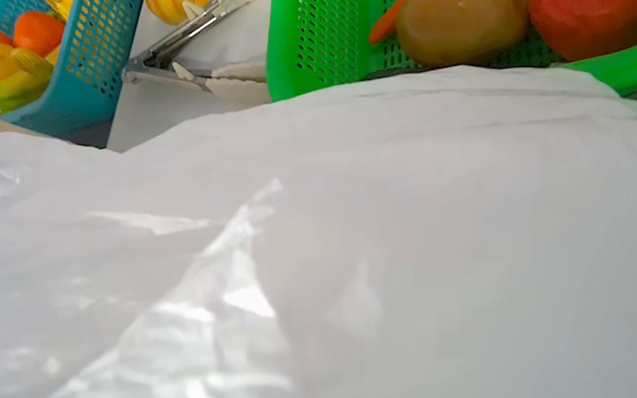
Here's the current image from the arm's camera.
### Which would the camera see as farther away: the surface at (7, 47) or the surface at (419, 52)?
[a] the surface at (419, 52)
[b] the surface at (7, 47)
b

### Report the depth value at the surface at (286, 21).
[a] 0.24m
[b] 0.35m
b

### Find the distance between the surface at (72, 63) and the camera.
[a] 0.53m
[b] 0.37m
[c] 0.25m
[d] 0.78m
a

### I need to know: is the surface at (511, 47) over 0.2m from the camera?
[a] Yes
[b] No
a

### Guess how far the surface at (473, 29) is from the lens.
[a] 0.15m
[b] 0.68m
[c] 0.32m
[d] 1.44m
c

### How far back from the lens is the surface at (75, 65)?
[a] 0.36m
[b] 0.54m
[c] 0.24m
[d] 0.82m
b

